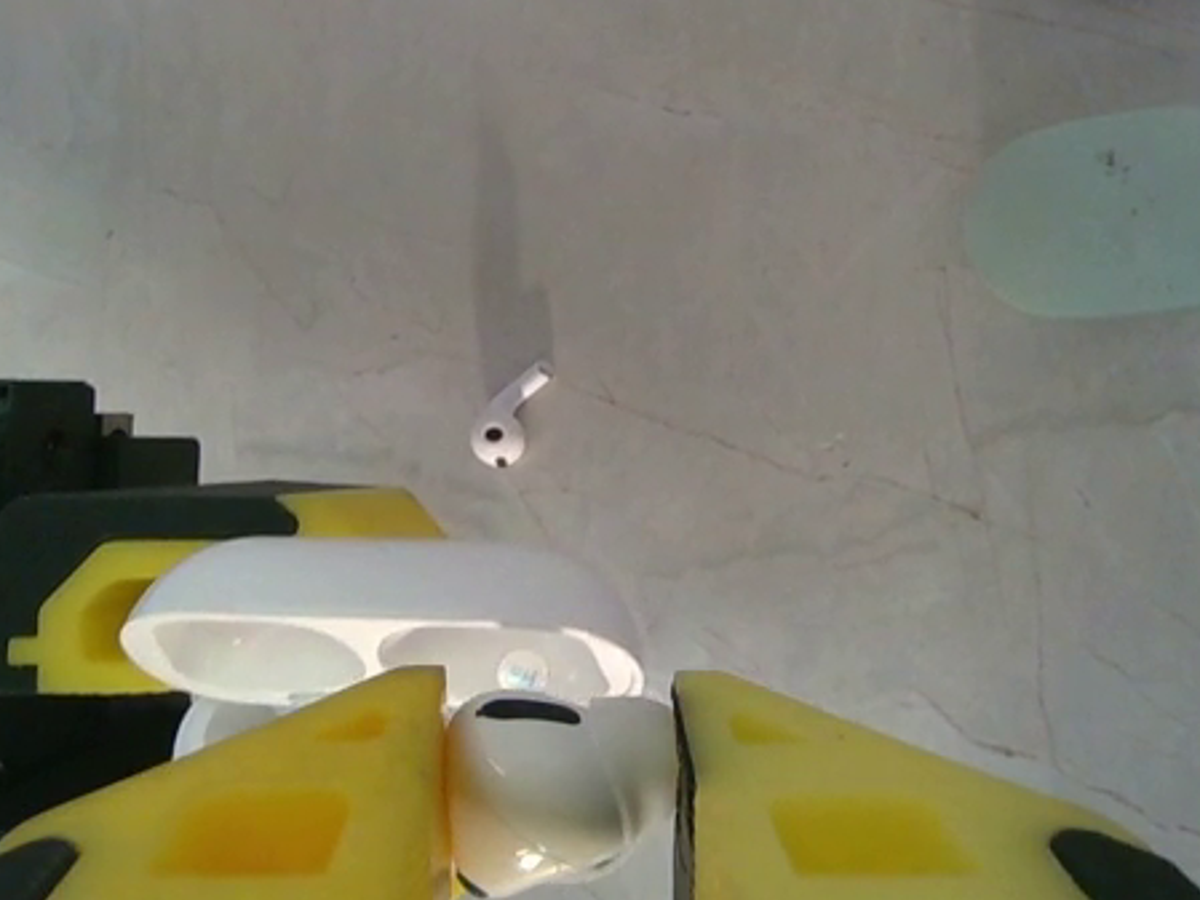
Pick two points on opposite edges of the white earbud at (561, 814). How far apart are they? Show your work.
Real size ≈ 1.4 cm
Edges: (561, 701), (561, 882)
Size in the image = 882 - 701 = 181 px
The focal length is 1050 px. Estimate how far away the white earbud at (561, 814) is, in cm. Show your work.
Distance = focal length * real size / size in the image = 1050 * 1.4 / 181 = 8.1 cm
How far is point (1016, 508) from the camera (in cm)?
23.9
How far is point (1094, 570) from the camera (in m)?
0.23
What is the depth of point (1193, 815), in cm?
22.1
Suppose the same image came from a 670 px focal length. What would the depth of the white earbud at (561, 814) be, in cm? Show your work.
Distance = focal length * real size / size in the image = 670 * 1.4 / 181 = 5.2 cm
